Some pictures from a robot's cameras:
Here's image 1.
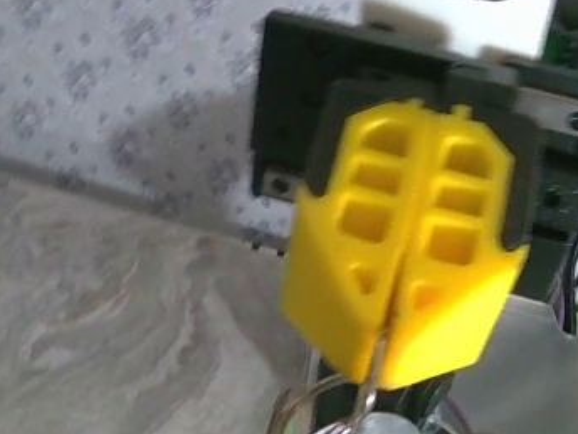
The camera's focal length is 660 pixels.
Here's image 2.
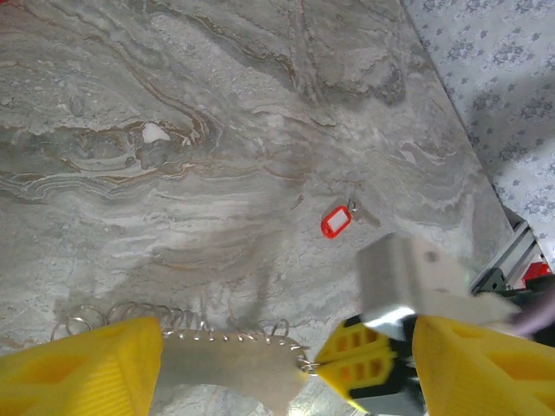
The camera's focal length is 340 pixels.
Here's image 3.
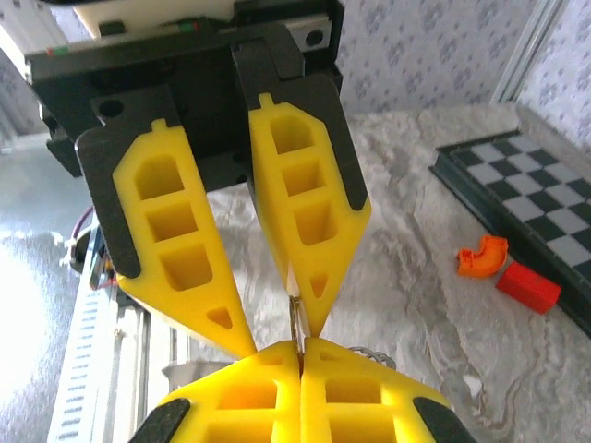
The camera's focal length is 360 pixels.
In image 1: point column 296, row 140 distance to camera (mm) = 196
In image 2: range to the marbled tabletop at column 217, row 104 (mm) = 325
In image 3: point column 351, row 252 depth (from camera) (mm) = 95
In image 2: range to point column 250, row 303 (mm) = 280
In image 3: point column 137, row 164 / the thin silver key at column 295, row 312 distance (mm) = 56
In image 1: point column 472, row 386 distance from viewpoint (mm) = 616
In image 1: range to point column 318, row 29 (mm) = 174
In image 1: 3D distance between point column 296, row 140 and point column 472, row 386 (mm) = 491
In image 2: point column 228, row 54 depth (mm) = 355
